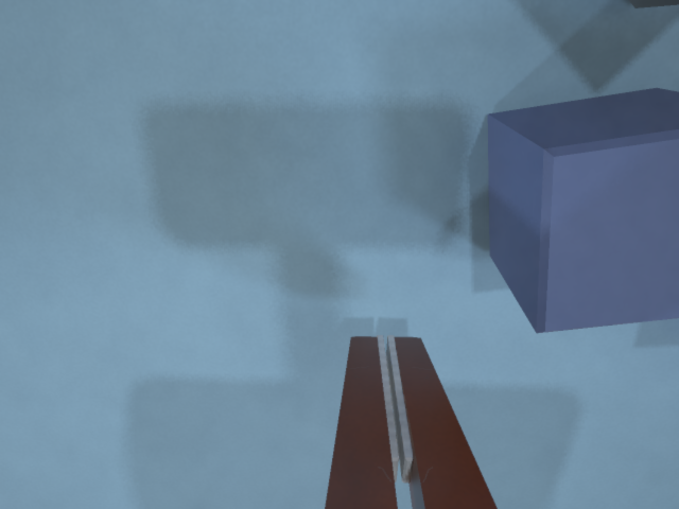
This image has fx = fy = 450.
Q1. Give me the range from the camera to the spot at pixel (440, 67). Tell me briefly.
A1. Around 3.3 in.

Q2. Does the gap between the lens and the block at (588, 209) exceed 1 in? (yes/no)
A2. yes

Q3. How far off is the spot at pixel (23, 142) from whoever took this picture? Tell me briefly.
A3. It's about 3.6 in away.

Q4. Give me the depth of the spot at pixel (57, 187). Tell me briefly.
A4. About 3.8 in from the camera.

